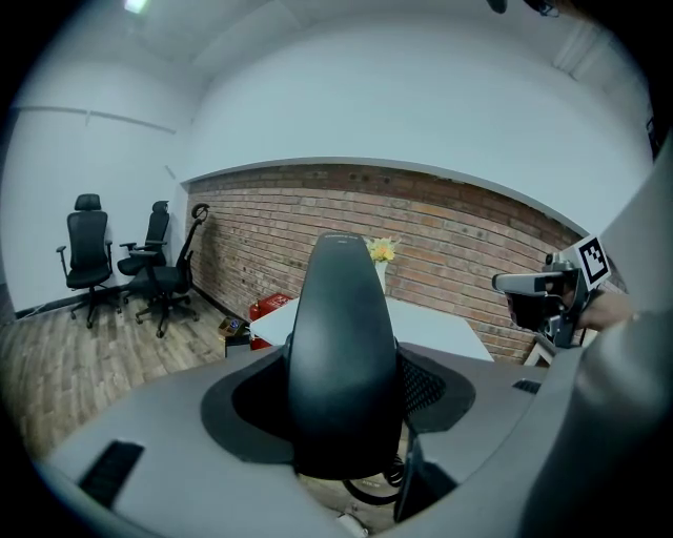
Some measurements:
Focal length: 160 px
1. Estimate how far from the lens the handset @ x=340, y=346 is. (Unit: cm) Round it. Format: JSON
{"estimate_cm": 9}
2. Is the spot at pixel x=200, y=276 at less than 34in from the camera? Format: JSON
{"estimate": false}
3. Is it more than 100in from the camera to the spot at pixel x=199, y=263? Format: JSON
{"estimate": false}
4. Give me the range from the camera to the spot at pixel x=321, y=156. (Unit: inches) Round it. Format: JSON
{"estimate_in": 28}
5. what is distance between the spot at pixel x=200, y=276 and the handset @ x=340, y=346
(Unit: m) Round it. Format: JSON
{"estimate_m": 2.28}
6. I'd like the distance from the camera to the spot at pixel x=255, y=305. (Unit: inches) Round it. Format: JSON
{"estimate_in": 42}
